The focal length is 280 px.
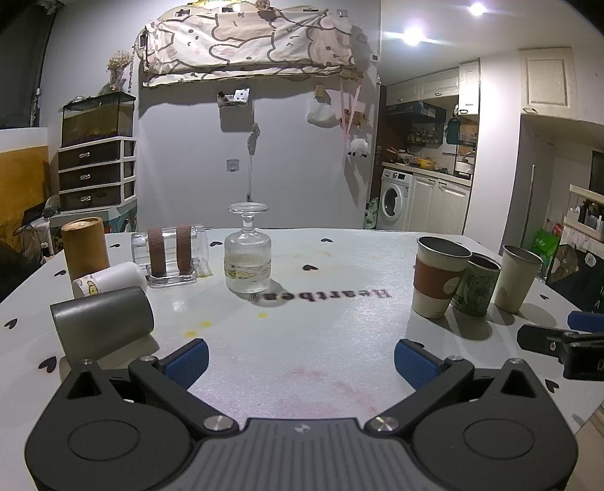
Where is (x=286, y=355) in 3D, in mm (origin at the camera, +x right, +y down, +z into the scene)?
(-15, 85, 293)

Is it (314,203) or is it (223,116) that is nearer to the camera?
(223,116)

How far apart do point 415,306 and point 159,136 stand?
1.223 metres

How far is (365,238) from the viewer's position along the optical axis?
697 mm

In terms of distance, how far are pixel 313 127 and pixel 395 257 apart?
0.859m

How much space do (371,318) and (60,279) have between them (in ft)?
1.793

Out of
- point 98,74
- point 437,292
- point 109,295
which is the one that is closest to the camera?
point 109,295

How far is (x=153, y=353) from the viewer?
0.891 ft

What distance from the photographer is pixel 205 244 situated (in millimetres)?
549

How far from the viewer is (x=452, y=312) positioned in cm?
39.3

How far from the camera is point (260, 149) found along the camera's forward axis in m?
1.158

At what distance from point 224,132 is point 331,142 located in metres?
0.487

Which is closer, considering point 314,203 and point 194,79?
point 194,79

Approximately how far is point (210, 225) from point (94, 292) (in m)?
1.032

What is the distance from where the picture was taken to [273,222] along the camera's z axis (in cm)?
130.8

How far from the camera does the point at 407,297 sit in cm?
43.0

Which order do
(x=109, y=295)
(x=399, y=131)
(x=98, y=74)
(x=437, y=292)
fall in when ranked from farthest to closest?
(x=399, y=131) > (x=98, y=74) > (x=437, y=292) > (x=109, y=295)

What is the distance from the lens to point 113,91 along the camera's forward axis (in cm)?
80.5

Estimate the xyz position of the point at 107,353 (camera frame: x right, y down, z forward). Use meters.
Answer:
(-0.211, 0.085, 0.246)

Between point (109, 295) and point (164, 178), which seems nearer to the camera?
point (109, 295)

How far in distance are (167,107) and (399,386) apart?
4.308 ft

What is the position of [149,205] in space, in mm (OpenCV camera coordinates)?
(-708, -330, 1152)

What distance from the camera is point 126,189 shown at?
3.223ft
